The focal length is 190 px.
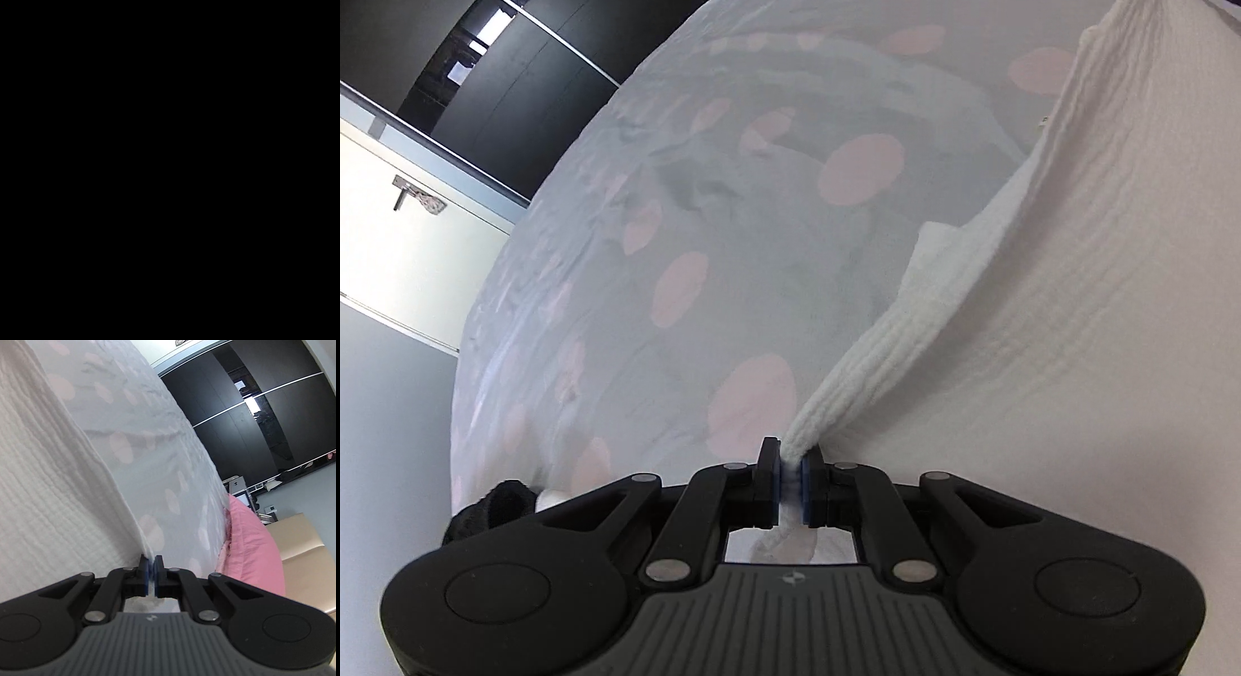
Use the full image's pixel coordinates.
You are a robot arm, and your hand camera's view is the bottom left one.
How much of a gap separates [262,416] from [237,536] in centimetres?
166.8

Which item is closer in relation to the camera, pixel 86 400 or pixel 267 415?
pixel 86 400

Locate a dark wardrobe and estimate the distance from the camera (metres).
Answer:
[272,418], 1.720 metres

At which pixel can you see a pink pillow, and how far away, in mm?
(246, 544), 694 mm

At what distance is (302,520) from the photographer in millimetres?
1165

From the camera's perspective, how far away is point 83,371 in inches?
13.42

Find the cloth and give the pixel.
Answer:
(14,494)

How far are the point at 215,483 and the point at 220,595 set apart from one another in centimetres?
102.9

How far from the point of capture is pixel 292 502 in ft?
5.36

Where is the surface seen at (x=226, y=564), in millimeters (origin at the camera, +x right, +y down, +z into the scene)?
(201, 190, 620)

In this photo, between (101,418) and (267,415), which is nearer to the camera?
(101,418)

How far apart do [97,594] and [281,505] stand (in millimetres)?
2013

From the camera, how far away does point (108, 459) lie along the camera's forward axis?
1.028 ft

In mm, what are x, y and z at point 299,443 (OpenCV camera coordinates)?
(1507, -729, 1737)

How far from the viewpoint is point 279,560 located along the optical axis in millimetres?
696

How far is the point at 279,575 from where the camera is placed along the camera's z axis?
0.63 m

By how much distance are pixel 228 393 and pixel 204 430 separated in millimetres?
518

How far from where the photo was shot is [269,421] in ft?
5.75

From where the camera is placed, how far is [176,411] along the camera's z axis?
98.9 cm

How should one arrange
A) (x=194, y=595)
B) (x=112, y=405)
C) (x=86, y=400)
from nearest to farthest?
(x=194, y=595) < (x=86, y=400) < (x=112, y=405)
